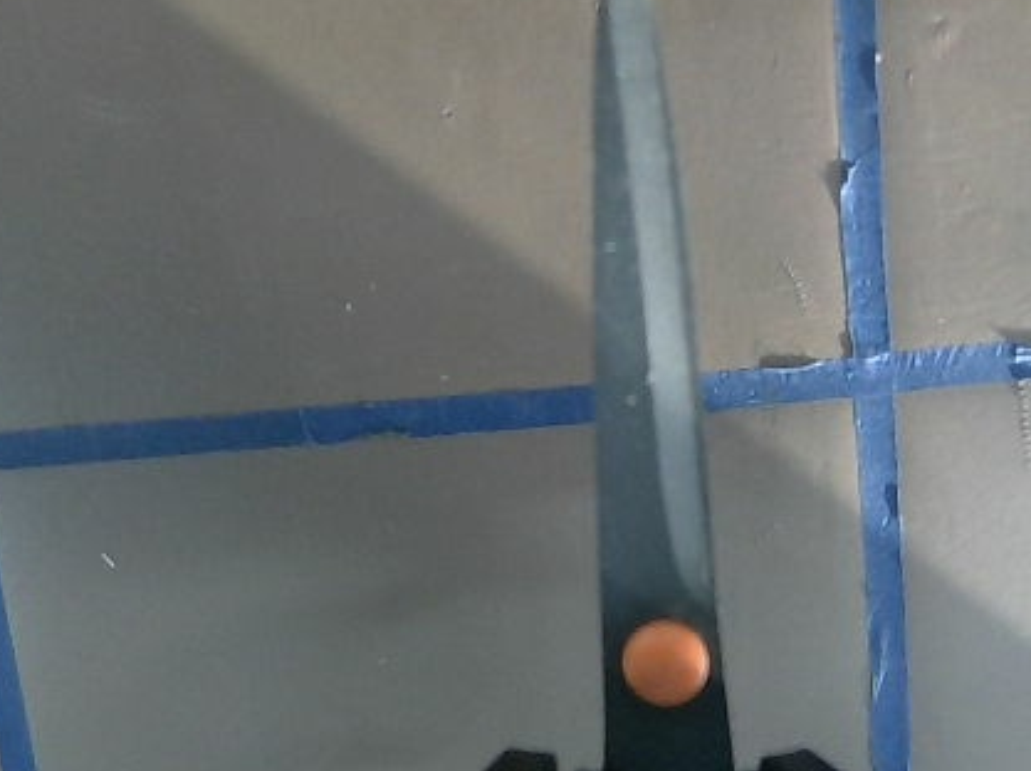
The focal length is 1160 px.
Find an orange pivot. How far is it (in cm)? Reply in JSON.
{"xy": [663, 656], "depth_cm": 14.9}
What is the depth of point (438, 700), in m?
0.313
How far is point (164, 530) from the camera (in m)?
0.305
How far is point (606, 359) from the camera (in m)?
0.160
